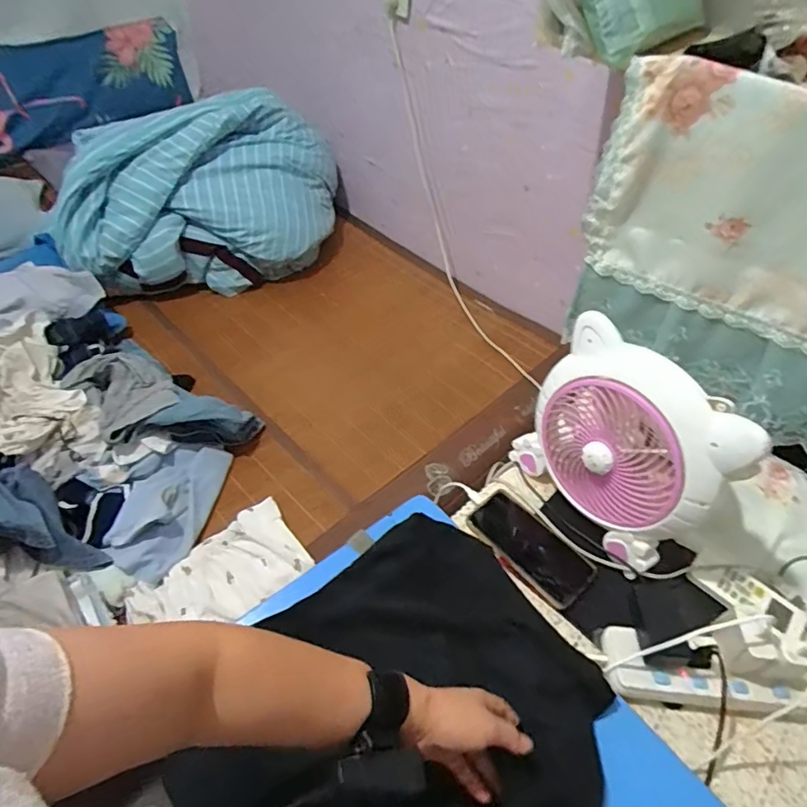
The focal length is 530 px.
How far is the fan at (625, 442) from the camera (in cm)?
63.7
